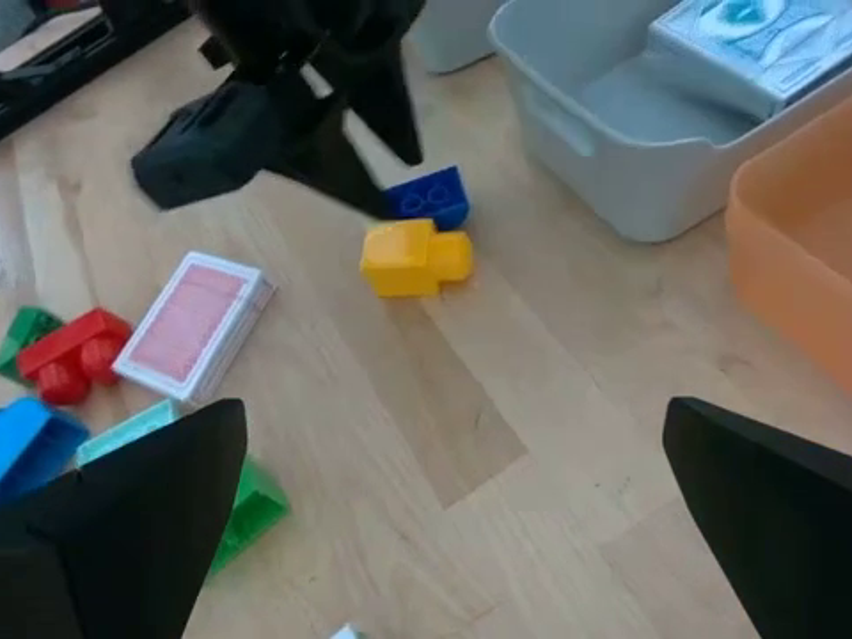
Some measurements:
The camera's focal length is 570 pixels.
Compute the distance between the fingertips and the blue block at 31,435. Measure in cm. 31.2 centimetres
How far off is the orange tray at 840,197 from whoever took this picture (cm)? 27.5 centimetres
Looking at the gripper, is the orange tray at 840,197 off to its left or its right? Right
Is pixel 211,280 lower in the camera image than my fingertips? No
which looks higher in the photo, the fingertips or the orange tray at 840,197 The orange tray at 840,197
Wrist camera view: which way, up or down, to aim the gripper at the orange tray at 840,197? Up
